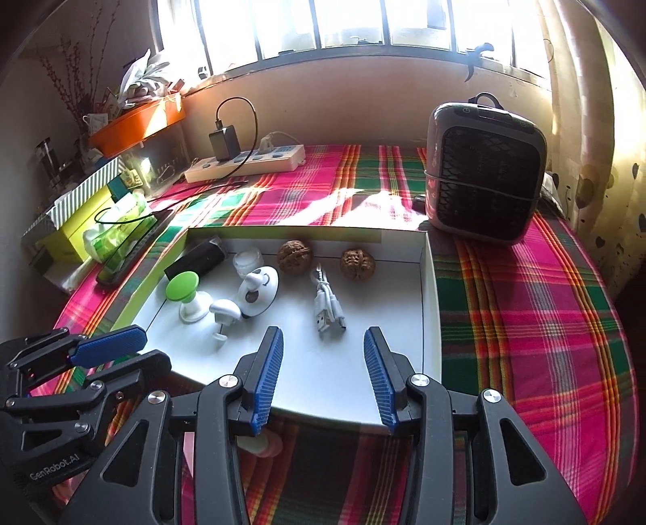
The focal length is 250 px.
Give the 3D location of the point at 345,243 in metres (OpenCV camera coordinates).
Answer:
(0.020, -0.023, 0.208)

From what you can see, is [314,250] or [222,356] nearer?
[222,356]

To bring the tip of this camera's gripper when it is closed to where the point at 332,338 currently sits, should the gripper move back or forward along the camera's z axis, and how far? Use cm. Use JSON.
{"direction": "forward", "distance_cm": 3.9}

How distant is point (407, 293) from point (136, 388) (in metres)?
0.19

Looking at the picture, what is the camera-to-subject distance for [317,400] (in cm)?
13.9

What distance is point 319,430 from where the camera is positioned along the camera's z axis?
126mm

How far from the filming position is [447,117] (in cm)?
15.7

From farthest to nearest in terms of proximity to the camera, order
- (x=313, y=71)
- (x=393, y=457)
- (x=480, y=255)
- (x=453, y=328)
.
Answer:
(x=313, y=71), (x=480, y=255), (x=453, y=328), (x=393, y=457)

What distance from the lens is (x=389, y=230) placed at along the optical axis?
7.47 inches

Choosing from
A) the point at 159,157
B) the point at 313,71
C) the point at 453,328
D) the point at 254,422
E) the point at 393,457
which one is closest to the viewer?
the point at 254,422

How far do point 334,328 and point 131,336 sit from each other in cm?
14.2

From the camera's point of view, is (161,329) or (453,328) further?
(161,329)

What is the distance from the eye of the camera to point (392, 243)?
0.649ft

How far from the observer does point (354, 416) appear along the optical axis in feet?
0.42

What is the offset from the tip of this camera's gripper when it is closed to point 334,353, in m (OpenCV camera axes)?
(0.008, 0.019, 0.031)

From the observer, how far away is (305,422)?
0.13 metres

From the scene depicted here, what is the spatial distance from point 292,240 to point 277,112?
0.43 meters

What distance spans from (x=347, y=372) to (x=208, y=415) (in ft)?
0.35

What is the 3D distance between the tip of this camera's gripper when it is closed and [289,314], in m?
0.06

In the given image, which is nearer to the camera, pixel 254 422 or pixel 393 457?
pixel 254 422

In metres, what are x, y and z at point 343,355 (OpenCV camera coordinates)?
(0.015, 0.056, 0.158)

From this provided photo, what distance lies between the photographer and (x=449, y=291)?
7.21 inches

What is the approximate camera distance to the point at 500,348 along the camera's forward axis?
5.47 inches

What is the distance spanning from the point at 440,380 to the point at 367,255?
0.369ft

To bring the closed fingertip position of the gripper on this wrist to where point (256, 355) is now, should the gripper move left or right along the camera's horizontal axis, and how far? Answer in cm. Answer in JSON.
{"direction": "left", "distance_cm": 2.7}

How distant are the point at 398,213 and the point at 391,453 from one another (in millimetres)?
233

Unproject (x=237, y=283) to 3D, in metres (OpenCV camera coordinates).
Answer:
(-0.076, 0.012, 0.217)
